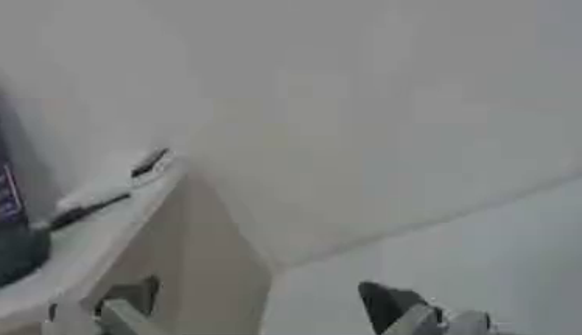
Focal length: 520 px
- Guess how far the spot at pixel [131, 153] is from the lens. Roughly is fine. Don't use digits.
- Twenty-eight inches.
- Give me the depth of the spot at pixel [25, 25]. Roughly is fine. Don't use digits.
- Twenty-seven inches.
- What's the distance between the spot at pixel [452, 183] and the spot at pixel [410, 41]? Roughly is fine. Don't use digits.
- Seven inches.
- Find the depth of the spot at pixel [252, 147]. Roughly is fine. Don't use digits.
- Twenty-seven inches.
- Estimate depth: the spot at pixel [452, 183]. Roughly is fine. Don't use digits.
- Twenty-seven inches.
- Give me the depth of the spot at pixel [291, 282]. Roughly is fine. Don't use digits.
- Twenty-seven inches.
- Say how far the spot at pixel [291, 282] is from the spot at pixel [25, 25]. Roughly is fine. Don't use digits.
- Twenty inches.
